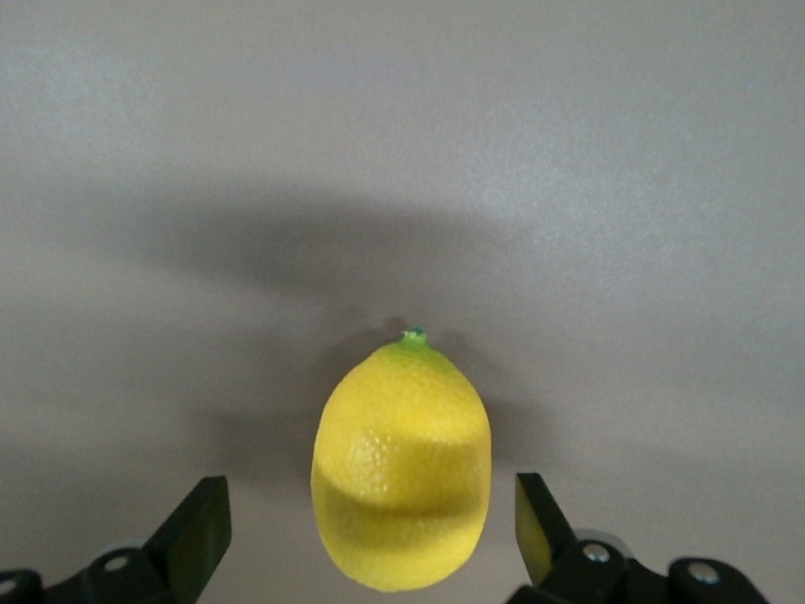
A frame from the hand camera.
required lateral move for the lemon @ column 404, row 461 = right
